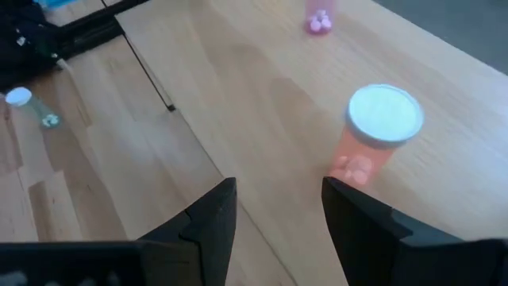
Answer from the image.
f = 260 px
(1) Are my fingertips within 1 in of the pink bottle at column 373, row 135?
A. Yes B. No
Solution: B. No
